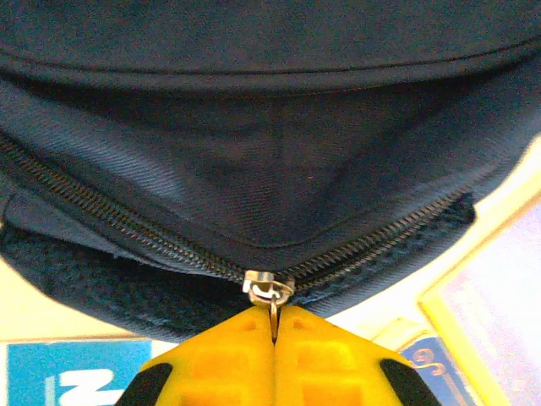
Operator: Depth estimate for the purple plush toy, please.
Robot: No purple plush toy in view, so I can't say.
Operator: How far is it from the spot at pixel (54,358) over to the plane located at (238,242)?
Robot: I can't spot any plane.
